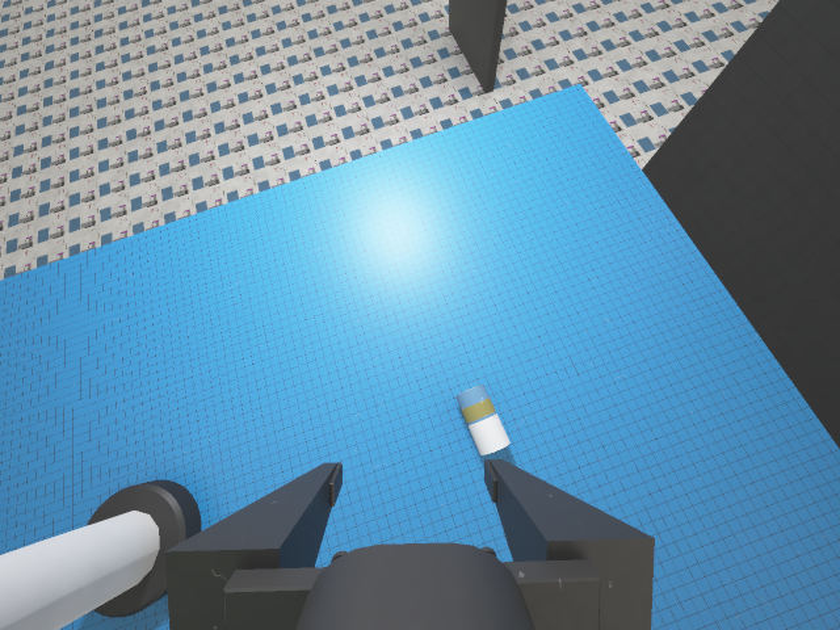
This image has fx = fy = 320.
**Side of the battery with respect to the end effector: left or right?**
Right

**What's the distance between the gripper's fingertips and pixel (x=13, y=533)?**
0.393 m

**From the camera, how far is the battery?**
0.248 m

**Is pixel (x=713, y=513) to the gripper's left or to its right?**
Right

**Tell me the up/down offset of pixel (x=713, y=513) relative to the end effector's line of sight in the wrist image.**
Down: 0.087 m

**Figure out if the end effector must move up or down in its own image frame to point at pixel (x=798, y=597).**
Down

